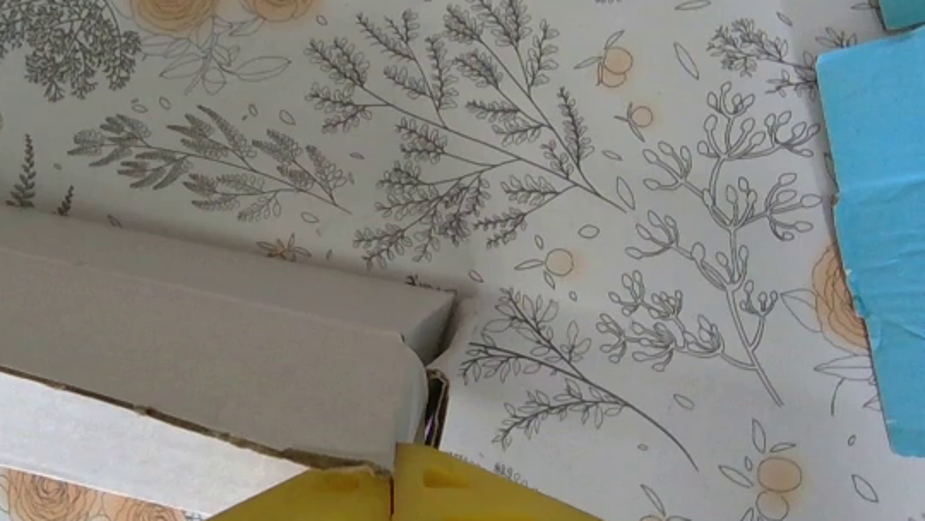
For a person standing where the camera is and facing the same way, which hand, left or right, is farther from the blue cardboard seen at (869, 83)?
left
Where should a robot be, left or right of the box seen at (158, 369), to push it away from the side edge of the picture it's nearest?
left
